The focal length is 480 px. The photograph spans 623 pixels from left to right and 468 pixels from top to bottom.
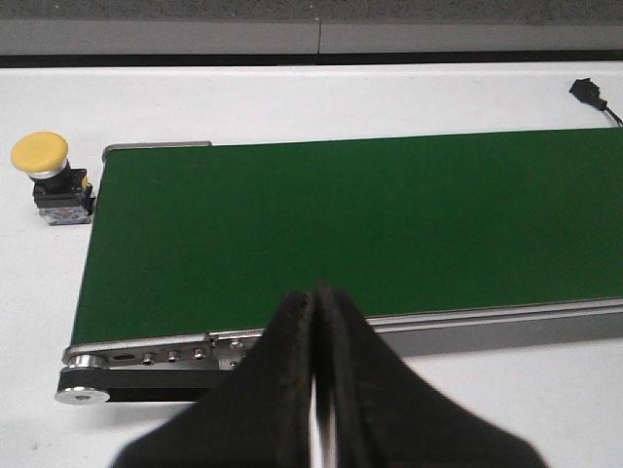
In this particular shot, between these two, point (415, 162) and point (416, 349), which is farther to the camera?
point (415, 162)

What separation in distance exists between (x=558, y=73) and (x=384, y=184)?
33.2 cm

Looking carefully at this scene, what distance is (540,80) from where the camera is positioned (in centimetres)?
54.3

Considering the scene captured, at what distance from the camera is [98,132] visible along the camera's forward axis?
1.512ft

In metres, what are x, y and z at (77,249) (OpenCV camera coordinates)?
(-0.188, 0.029, 0.385)

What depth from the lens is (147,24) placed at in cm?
48.8

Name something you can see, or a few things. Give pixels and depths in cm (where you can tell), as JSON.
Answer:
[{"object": "black cable plug", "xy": [586, 93]}, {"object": "green belt", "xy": [341, 224], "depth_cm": 33.0}]

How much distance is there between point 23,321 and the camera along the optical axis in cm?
34.7

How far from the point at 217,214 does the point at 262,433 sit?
27.7cm

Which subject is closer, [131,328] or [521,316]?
[131,328]

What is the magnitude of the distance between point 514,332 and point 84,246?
334 millimetres

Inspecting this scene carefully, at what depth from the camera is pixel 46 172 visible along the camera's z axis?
343 millimetres

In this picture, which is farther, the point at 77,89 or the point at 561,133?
the point at 77,89

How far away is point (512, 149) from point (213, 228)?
240mm

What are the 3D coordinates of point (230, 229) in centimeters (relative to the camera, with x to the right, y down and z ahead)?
(-5.6, 1.2, 32.3)

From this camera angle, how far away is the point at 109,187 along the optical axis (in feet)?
1.110

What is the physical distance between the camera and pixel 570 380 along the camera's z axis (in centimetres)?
34.1

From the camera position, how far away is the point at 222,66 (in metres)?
0.528
